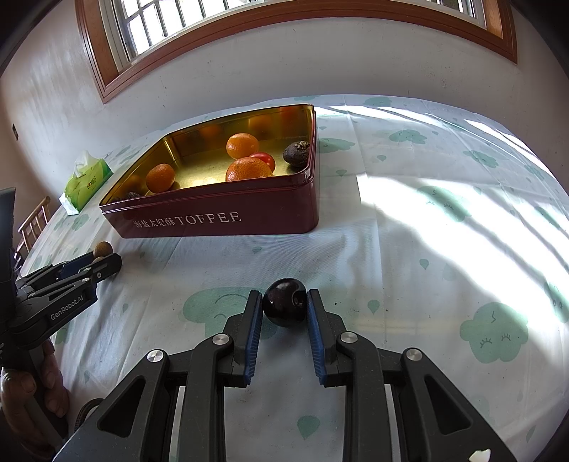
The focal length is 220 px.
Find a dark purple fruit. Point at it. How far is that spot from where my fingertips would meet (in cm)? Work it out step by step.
Where the fingertips would meet: at (284, 301), depth ≈ 12.9 cm
Dark purple fruit: at (285, 301), depth ≈ 10.9 cm
Ahead = object depth − fingertip depth = 10.9 − 12.9 = -2.0 cm
Right of the fingertips ≈ 0.0 cm
Down from the fingertips ≈ -0.5 cm
Straight-line distance = √(ahead² + right² + down²) = √((-2.0)² + 0.0² + (-0.5)²) = 2.1 cm
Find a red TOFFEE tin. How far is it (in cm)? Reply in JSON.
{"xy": [220, 220], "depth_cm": 16.4}
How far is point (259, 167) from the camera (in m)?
0.17
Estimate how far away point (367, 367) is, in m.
0.06
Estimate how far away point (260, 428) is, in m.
0.08
